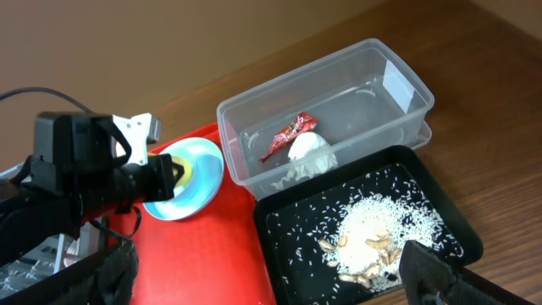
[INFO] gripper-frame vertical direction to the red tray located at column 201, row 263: down
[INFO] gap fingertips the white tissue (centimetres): 39
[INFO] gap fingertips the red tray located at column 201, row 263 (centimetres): 41
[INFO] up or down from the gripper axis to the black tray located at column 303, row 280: down
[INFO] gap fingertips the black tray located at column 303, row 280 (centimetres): 34
